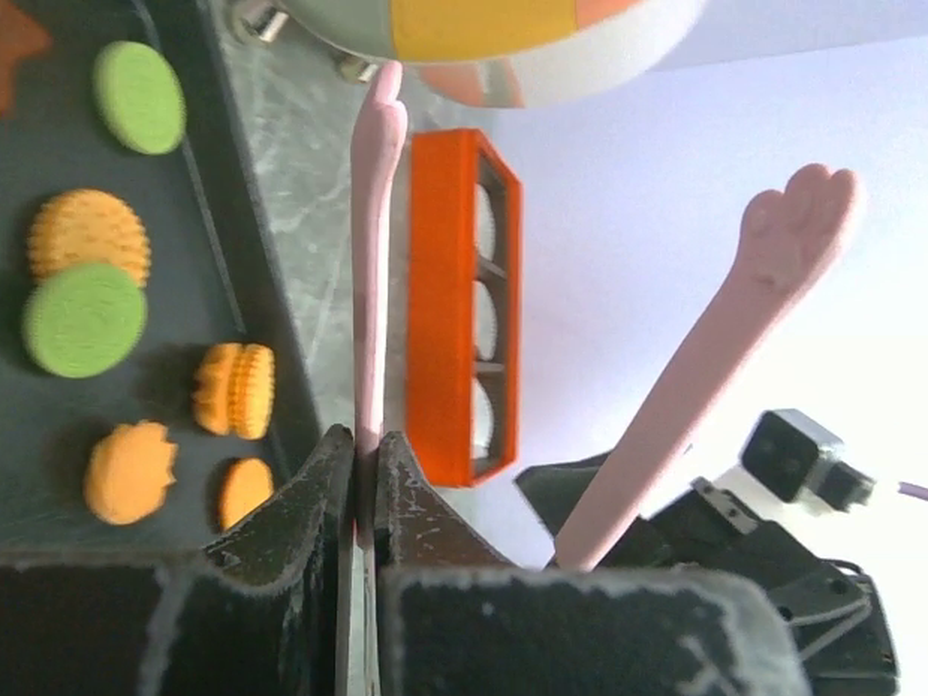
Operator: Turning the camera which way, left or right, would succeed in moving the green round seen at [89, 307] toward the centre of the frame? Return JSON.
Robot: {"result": "left"}
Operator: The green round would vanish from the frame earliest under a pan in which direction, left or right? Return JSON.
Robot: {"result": "right"}
